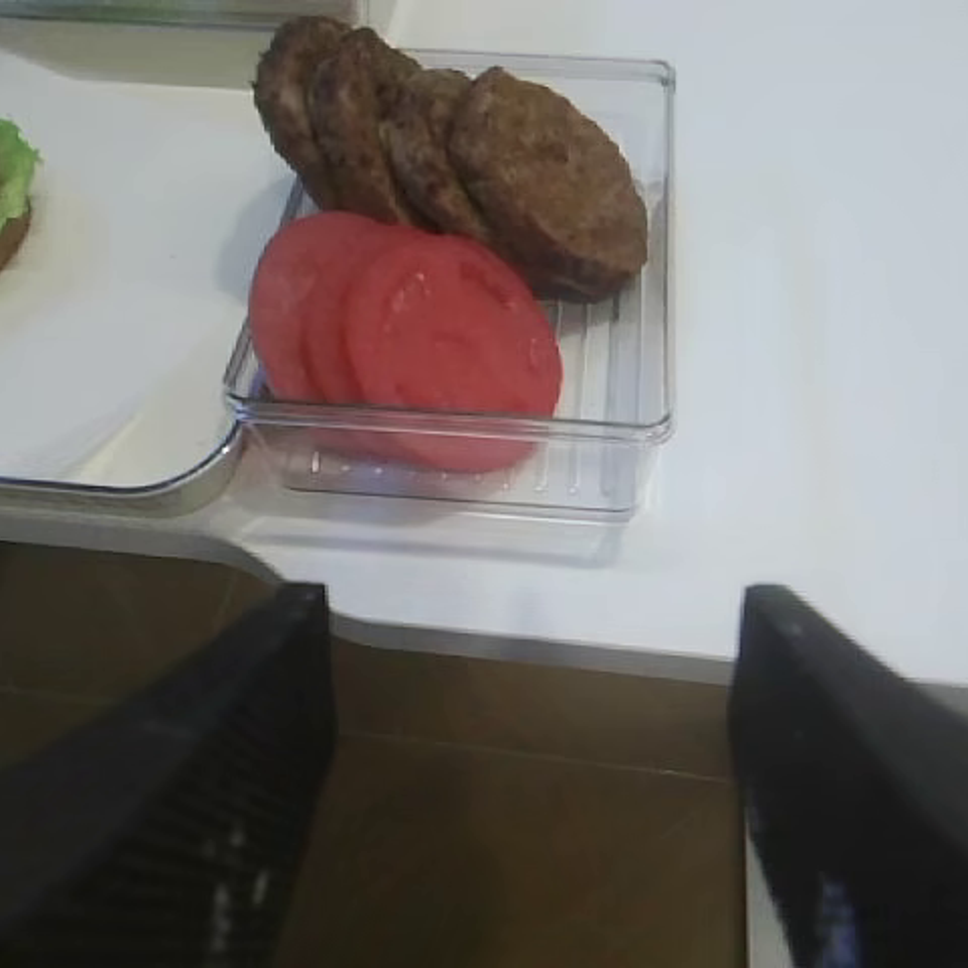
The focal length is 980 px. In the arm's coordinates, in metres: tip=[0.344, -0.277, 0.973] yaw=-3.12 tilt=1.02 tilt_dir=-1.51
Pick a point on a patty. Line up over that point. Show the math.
Patty: pixel (553, 186)
Spot straight below the gripper: (563, 930)
Gap right in the picture: about 0.001 m
Gap up in the picture: about 0.244 m
Picture right, in the arm's axes = (cos(yaw), sin(yaw)) = (cos(-3.12), sin(-3.12)) = (-1.000, -0.022)
Picture up, in the arm's axes = (-sin(yaw), cos(yaw)) = (0.022, -1.000)
Move = gap right * picture right + gap up * picture up = 0.001 * (-1.000, -0.022) + 0.244 * (0.022, -1.000) = (0.004, -0.244) m
New position = tip + move = (0.344, -0.277) + (0.004, -0.244) = (0.348, -0.521) m
Distance to move = sqrt(0.004^2 + (-0.244)^2) = 0.244 m
Lined up already (within 0.02 m)? 0.244 >= 0.02, so no
